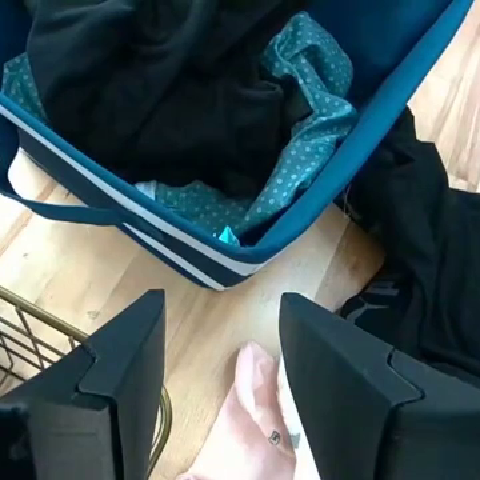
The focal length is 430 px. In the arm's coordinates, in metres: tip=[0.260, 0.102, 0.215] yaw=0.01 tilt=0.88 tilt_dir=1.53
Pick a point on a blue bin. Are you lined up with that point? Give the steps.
Blue bin: pixel (392, 34)
Spot straight below the gripper: (182, 428)
Offset right in the image ~ 0.164 m
Offset up in the image ~ 0.279 m
Image right, in the arm's axes = (cos(yaw), sin(yaw)) = (cos(0.01), sin(0.01)) = (1.000, 0.010)
Image up, in the arm's axes = (-sin(yaw), cos(yaw)) = (-0.010, 1.000)
Move = offset right * image right + offset up * image up = 0.164 * (1.000, 0.010) + 0.279 * (-0.010, 1.000) = (0.161, 0.281) m
New position = tip + move = (0.260, 0.102) + (0.161, 0.281) = (0.421, 0.383) m
Distance to move = sqrt(0.161**2 + 0.281**2) = 0.324 m
Lined up (within 0.02 m)? 0.324 >= 0.02, so no
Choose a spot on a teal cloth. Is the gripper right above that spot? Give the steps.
Teal cloth: pixel (304, 55)
Spot straight below the gripper: (182, 428)
Offset right in the image ~ 0.090 m
Offset up in the image ~ 0.254 m
Image right, in the arm's axes = (cos(yaw), sin(yaw)) = (cos(0.01), sin(0.01)) = (1.000, 0.010)
Image up, in the arm's axes = (-sin(yaw), cos(yaw)) = (-0.010, 1.000)
Move = offset right * image right + offset up * image up = 0.090 * (1.000, 0.010) + 0.254 * (-0.010, 1.000) = (0.087, 0.255) m
New position = tip + move = (0.260, 0.102) + (0.087, 0.255) = (0.347, 0.357) m
Distance to move = sqrt(0.087**2 + 0.255**2) = 0.269 m
Lined up (within 0.02 m)? 0.269 >= 0.02, so no
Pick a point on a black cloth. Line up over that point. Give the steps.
Black cloth: pixel (164, 102)
Spot straight below the gripper: (182, 428)
Offset right in the image ~ -0.017 m
Offset up in the image ~ 0.190 m
Image right, in the arm's axes = (cos(yaw), sin(yaw)) = (cos(0.01), sin(0.01)) = (1.000, 0.010)
Image up, in the arm's axes = (-sin(yaw), cos(yaw)) = (-0.010, 1.000)
Move = offset right * image right + offset up * image up = -0.017 * (1.000, 0.010) + 0.190 * (-0.010, 1.000) = (-0.019, 0.190) m
New position = tip + move = (0.260, 0.102) + (-0.019, 0.190) = (0.241, 0.292) m
Distance to move = sqrt((-0.019)**2 + 0.190**2) = 0.191 m
Lined up already (within 0.02 m)? 0.191 >= 0.02, so no
